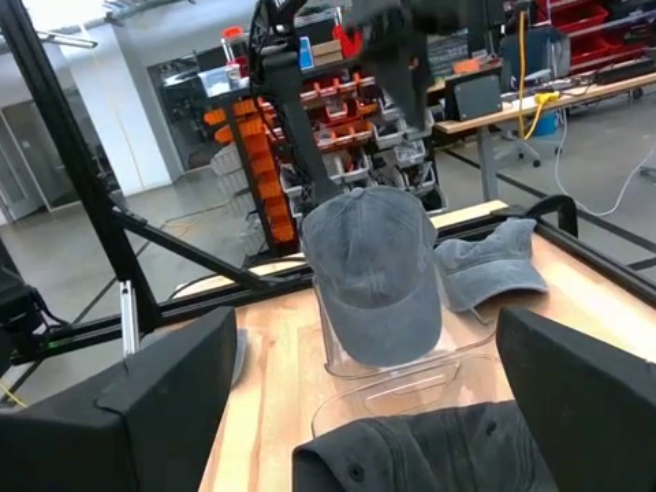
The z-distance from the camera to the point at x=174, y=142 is 18.5 ft.
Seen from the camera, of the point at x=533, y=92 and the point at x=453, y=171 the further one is the point at x=453, y=171.
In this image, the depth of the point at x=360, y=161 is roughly 8.0 ft.
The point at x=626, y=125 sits 13.4 ft from the camera.
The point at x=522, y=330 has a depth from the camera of 0.3 ft.
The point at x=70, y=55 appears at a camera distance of 16.7 ft.
